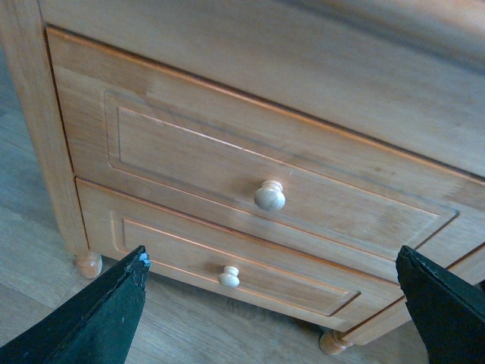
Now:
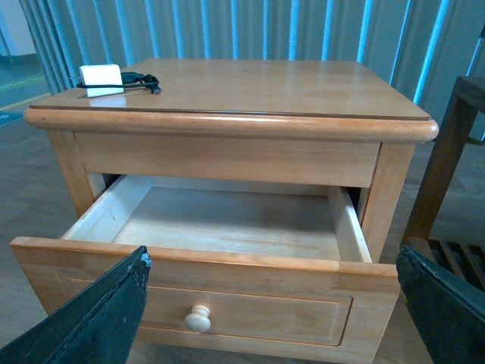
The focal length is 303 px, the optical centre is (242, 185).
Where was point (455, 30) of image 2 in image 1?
out of view
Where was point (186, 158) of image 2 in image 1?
[260, 51]
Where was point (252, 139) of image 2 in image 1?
[423, 50]
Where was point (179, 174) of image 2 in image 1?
[231, 82]
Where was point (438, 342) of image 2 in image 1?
on the gripper
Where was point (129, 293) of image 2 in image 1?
on the gripper
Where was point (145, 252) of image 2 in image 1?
on the gripper
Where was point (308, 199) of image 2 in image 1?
hidden
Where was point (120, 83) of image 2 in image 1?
out of view
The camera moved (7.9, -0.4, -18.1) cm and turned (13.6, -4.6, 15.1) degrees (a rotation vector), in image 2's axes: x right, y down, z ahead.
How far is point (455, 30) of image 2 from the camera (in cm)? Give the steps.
Same point in image 1: out of view, so can't triangulate
Estimated depth ≈ 131.8 cm
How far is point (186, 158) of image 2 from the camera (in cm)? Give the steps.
Same point in image 1: (260, 51)
Lens distortion: small
Corrected for the turn = (260, 51) rotated by (-13.6, 4.6, -15.1) degrees = (258, 126)
Shift in x = 258 - 186 = 72 px
Pixels from centre = 258 - 242 = 16 px
Depth = (focal length × move right - pixels from centre × move ahead) / shift = (303 × 7.9 - 16 × (-18.1)) / 72 = (2393.7 - (-289.6)) / 72 = 2683.3 / 72 = 37.3 cm
